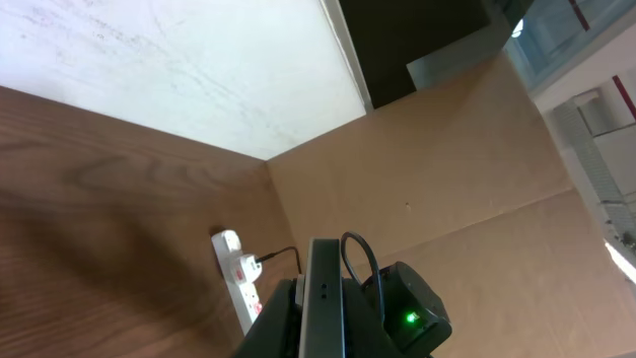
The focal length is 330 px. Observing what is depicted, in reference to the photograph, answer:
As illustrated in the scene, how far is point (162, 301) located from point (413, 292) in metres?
0.357

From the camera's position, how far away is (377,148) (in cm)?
96.9

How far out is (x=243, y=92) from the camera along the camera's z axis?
58.7 centimetres

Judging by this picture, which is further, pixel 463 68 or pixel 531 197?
pixel 463 68

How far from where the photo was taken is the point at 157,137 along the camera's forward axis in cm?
59.4

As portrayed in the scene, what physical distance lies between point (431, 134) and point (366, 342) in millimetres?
935

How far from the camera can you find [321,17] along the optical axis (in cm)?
46.5

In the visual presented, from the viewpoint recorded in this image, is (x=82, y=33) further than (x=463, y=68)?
No

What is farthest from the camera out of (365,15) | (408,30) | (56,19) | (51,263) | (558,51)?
(558,51)

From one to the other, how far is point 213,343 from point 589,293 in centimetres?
87.7

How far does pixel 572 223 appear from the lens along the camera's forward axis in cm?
81.4

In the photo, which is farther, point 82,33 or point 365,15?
point 365,15

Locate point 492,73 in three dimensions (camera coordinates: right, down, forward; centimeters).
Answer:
(47.8, -28.9, 89.7)

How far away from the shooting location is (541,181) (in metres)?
0.840

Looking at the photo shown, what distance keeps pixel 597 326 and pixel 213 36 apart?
1.039 metres

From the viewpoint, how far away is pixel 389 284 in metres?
0.281

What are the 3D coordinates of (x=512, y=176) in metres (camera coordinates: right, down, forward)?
(0.512, -0.005, 0.860)

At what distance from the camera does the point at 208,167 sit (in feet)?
2.359

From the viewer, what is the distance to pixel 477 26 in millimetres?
899

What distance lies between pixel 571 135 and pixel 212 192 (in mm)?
3185

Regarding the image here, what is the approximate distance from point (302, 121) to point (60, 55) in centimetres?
55.3

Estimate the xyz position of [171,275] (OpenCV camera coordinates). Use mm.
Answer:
(-220, 145, 493)

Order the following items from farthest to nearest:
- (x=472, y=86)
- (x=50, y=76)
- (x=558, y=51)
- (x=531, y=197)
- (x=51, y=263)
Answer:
1. (x=558, y=51)
2. (x=472, y=86)
3. (x=531, y=197)
4. (x=50, y=76)
5. (x=51, y=263)
